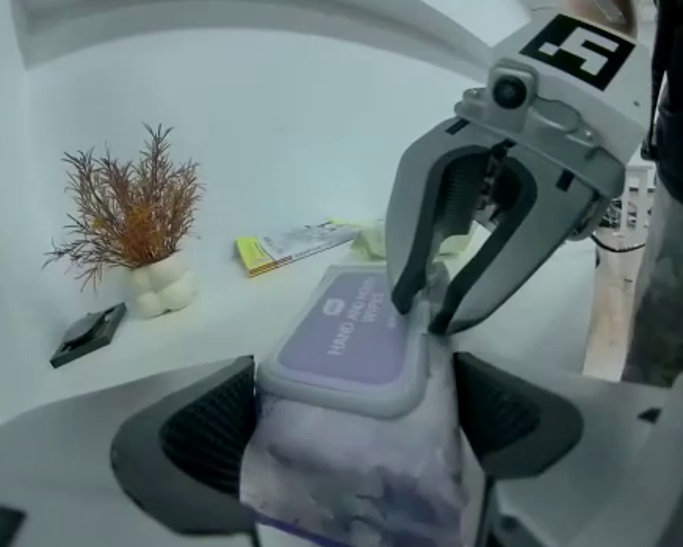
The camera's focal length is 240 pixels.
Is pixel [451, 46] less than 50 centimeters from the camera?
Answer:
No
Who is nearer to the camera, pixel [392, 265] or pixel [154, 309]?
Answer:
pixel [392, 265]
Does the shut lid near [345, 334] appear closer to the camera than pixel [174, 104] in this picture?
Answer:
Yes
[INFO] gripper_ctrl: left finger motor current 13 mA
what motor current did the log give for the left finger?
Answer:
The log gave 13 mA for the left finger motor.
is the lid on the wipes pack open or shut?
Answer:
The lid on the wipes pack is shut.
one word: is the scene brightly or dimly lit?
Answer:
Brightly
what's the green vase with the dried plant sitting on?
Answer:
The vase is white, not green; it's on a white surface.
Camera-to-pixel [262, 279] range, in centimeters? Round it. Digits only.
Answer:
39
